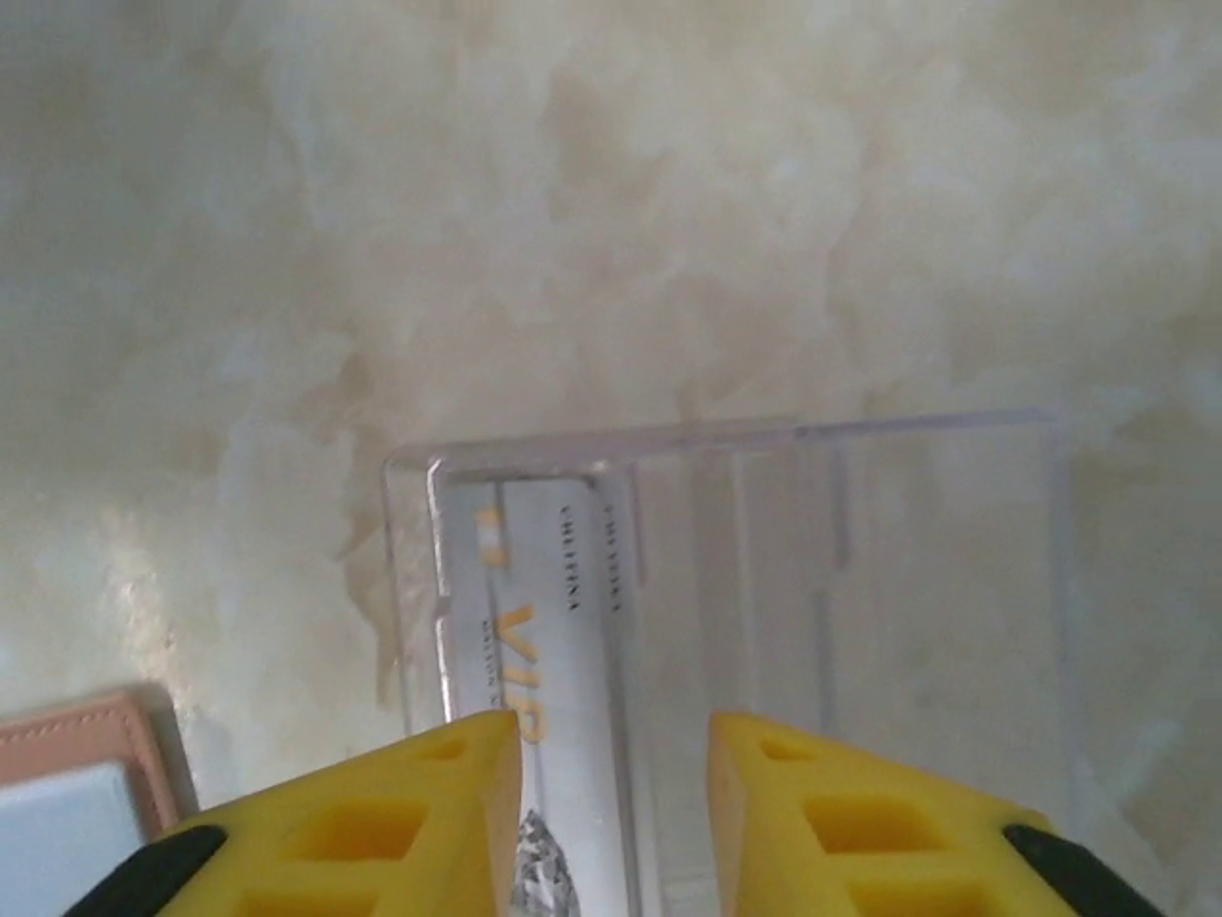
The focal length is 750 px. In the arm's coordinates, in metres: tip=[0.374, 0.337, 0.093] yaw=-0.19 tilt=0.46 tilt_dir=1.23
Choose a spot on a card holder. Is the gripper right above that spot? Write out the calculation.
Card holder: pixel (77, 736)
Where the gripper would land: (599, 676)
Gap right in the picture ≈ -0.114 m
Gap up in the picture ≈ -0.024 m
Picture right, in the arm's axes = (cos(yaw), sin(yaw)) = (cos(-0.19), sin(-0.19)) = (0.982, -0.189)
Picture up, in the arm's axes = (-sin(yaw), cos(yaw)) = (0.189, 0.982)
Move = gap right · picture right + gap up · picture up = -0.114 · (0.982, -0.189) + (-0.024) · (0.189, 0.982) = (-0.116, -0.002) m
New position = tip + move = (0.374, 0.337) + (-0.116, -0.002) = (0.258, 0.335) m
Distance to move = √((-0.116)² + (-0.002)²) = 0.116 m
Lined up (within 0.02 m)? 0.116 ≥ 0.02, so no
